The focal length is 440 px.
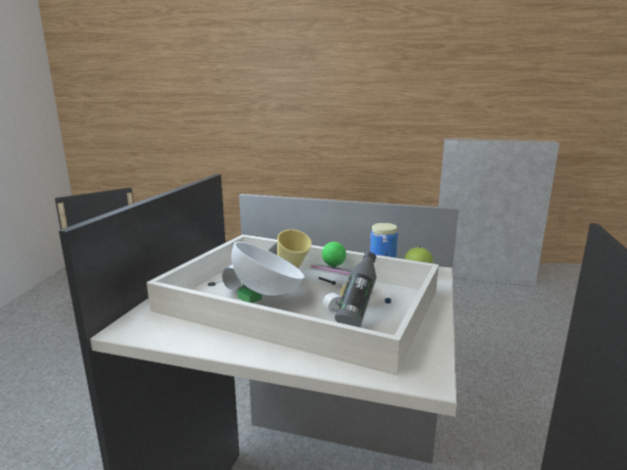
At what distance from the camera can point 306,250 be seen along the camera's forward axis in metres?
1.147

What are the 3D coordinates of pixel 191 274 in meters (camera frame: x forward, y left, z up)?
(1.160, 0.320, -0.104)

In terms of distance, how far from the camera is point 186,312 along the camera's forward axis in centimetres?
100.7

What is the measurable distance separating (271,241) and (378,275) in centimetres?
33.7

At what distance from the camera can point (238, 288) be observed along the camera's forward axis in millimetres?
1109

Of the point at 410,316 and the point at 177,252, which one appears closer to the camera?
the point at 410,316

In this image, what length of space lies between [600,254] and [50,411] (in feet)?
7.484

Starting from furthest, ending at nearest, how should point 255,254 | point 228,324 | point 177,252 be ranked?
1. point 177,252
2. point 255,254
3. point 228,324

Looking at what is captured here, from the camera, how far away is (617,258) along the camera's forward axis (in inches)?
38.98

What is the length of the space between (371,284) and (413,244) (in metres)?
0.571

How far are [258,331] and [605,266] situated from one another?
32.73 inches

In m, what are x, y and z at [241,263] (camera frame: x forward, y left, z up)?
(0.998, 0.163, -0.065)

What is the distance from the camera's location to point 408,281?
3.854 feet

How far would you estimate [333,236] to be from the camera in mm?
1582

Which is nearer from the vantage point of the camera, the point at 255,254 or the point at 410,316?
the point at 410,316

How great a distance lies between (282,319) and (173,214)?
1.633 feet

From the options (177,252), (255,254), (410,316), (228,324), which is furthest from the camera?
(177,252)

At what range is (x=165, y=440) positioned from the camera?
49.43 inches

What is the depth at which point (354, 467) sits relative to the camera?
1739 mm

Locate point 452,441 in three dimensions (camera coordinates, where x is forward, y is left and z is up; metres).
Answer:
(1.870, -0.586, -0.872)

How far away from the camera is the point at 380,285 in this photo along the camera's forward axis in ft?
3.906

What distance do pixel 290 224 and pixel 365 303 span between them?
0.708 m

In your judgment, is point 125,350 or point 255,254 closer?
point 125,350
